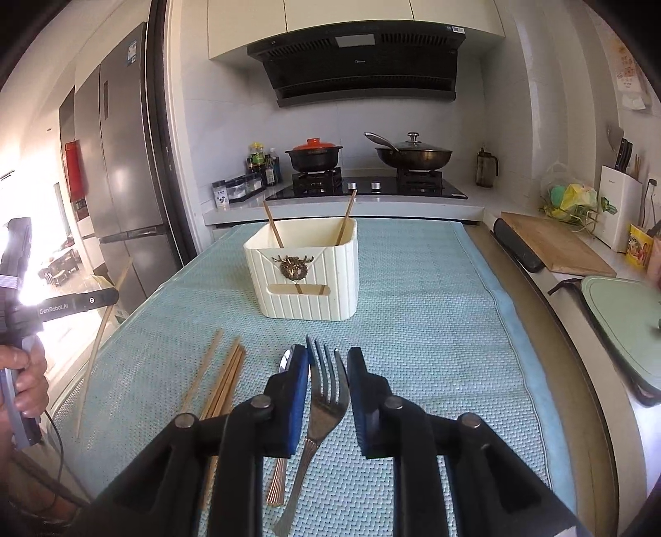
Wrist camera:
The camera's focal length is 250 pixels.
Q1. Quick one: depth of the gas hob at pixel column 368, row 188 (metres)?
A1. 0.880

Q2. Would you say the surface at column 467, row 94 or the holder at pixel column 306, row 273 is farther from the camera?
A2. surface at column 467, row 94

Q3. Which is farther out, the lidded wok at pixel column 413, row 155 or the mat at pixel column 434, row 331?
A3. lidded wok

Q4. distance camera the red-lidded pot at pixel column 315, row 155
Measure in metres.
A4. 0.929

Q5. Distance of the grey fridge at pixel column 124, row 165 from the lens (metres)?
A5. 0.787

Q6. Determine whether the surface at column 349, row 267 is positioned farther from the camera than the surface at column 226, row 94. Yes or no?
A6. No.

